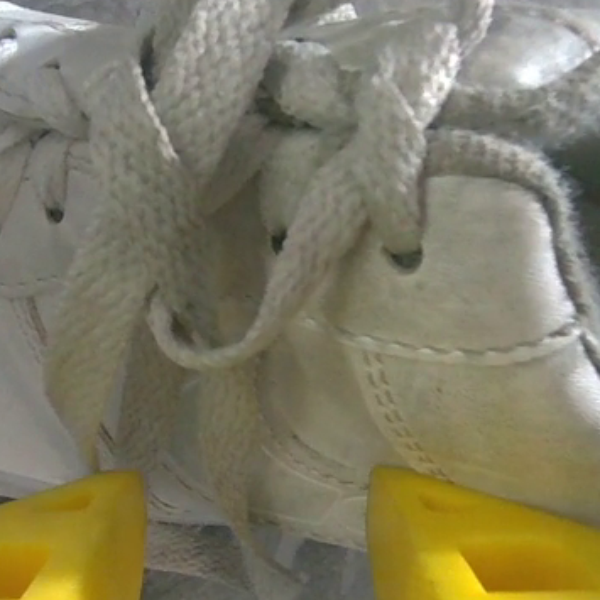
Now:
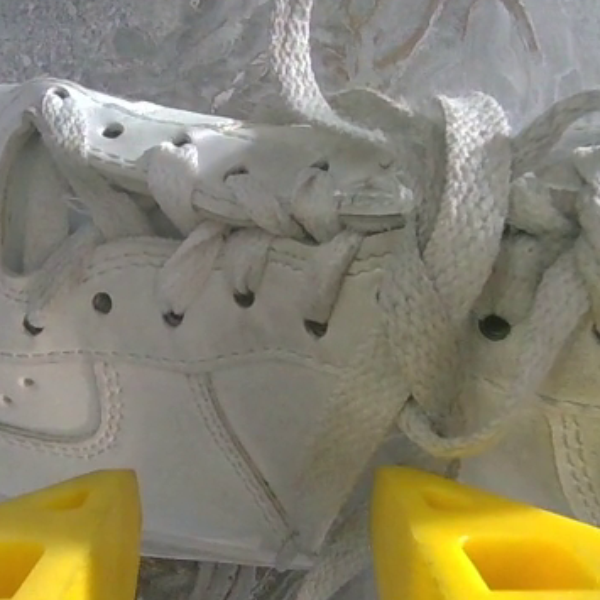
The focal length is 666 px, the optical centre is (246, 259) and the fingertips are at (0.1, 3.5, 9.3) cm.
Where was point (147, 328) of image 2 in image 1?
out of view
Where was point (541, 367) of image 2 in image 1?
[302, 289]
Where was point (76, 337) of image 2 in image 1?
out of view
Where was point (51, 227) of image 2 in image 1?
out of view
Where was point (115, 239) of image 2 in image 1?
out of view
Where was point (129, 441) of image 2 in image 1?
out of view
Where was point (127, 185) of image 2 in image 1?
out of view
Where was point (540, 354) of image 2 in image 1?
[298, 273]
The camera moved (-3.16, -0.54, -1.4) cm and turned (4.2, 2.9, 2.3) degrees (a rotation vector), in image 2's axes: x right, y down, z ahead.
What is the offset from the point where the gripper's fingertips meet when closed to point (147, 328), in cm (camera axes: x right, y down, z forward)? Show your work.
Same point in image 1: out of view, so can't triangulate
Depth ~ 10.9 cm
Right of the camera = (x - centre x) * depth / focal length = (147 - 246) * 10.9 / 666 = -1.6 cm
Down from the camera = (y - centre y) * depth / focal length = (328 - 259) * 10.9 / 666 = 1.1 cm
From the fingertips = (right, down, depth) - fingertips = (-1.6, 1.1, 10.9) - (0.1, 3.5, 9.3) = (-1.7, -2.4, 1.6) cm
If I closed now, would that point be between the fingertips? no
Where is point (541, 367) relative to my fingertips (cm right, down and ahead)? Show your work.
Same point in image 1: (302, 289)
Lens distortion: small
With the camera's turn undone = (302, 289) rotated by (-4.2, -2.9, -2.3) degrees = (271, 336)
Disparity in x = 271 - 541 = -270 px
Pixels from centre = 271 - 246 = 25 px
Depth = (focal length * move right - pixels from centre * move ahead) / disparity = (666 * (-3.16) - 25 * (-1.4)) / (-270) = (-2104.56 - (-35)) / (-270) = -2069.56 / (-270) = 7.7 cm
Right of the camera = (x - centre x) * depth / focal length = (541 - 246) * 7.7 / 666 = 3.4 cm
Down from the camera = (y - centre y) * depth / focal length = (367 - 259) * 7.7 / 666 = 1.2 cm
From the fingertips = (right, down, depth) - fingertips = (3.4, 1.2, 7.7) - (0.1, 3.5, 9.3) = (3.3, -2.3, -1.6) cm
If I closed now, would that point be between the fingertips? no
